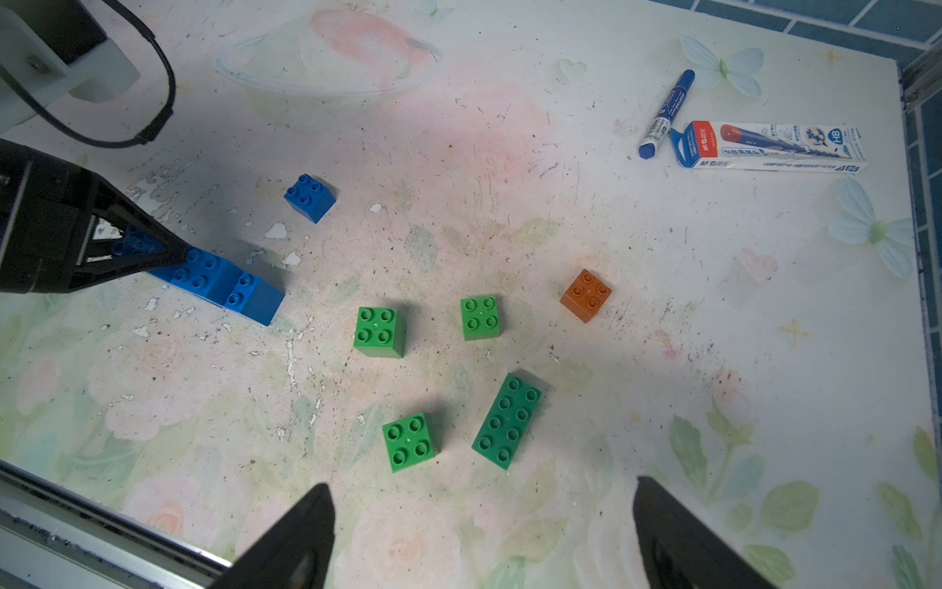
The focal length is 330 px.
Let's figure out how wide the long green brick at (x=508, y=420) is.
roughly 3.2 cm
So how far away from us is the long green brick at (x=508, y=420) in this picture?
roughly 26.2 cm
